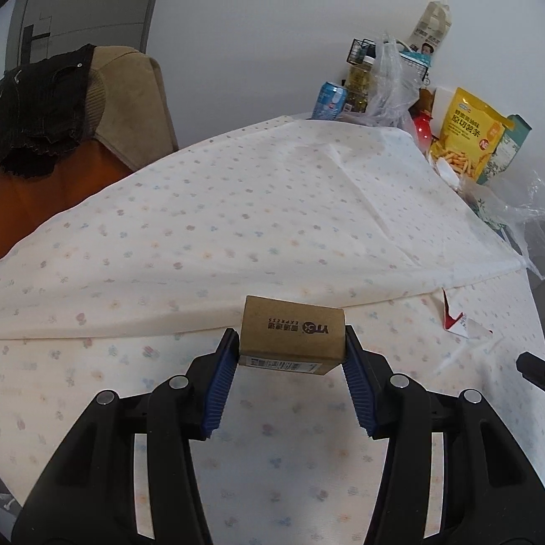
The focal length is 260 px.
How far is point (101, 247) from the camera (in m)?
0.17
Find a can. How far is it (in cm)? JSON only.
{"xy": [330, 101], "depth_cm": 51.5}
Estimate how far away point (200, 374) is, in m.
0.08
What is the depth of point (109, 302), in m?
0.13
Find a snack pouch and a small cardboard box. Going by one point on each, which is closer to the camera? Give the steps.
Snack pouch: at (472, 129), depth ≈ 52.1 cm
Small cardboard box: at (284, 336), depth ≈ 10.6 cm
Compare the depths: 10.6 < 52.1
Closer: small cardboard box
